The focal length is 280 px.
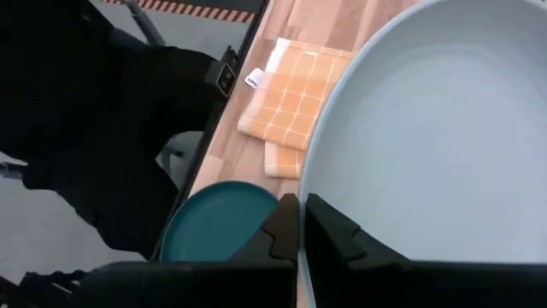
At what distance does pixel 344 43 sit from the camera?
1.560 ft

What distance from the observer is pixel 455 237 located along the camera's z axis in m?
0.141

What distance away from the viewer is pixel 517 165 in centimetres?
14.4

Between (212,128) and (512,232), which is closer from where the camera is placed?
(512,232)

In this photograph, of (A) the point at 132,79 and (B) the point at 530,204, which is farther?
(A) the point at 132,79

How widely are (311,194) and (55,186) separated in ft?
2.114

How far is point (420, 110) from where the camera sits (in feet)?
0.436

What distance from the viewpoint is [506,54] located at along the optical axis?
0.137 m

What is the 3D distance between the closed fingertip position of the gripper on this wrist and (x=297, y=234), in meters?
0.038

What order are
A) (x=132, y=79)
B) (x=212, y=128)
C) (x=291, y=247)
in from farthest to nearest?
(x=132, y=79)
(x=212, y=128)
(x=291, y=247)

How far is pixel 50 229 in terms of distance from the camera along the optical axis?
1.109 metres

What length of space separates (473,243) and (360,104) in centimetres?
9.6

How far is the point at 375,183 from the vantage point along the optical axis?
0.430 feet

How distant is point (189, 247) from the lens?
40.2 centimetres

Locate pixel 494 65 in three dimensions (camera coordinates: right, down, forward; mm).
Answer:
(110, -45, 138)

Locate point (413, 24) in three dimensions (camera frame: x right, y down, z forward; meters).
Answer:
(0.059, -0.056, 0.117)

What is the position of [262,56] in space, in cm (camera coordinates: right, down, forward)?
(-2.4, -18.1, 50.4)

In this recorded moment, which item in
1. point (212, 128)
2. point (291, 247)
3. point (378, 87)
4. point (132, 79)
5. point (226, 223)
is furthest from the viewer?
point (132, 79)

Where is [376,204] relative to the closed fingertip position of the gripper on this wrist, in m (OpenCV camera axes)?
(0.037, 0.005, 0.022)

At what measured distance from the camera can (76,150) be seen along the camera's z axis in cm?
54.5

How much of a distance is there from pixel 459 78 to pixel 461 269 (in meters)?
0.132

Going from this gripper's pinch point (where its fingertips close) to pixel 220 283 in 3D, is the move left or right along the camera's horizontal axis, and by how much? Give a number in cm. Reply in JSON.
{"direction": "left", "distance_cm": 1.8}

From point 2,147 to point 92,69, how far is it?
210 mm

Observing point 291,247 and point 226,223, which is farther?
point 226,223

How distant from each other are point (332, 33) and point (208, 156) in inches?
11.98

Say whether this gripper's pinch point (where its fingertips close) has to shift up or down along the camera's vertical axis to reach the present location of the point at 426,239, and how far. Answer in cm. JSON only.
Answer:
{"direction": "down", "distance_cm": 2.4}

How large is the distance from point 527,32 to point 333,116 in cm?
10.7
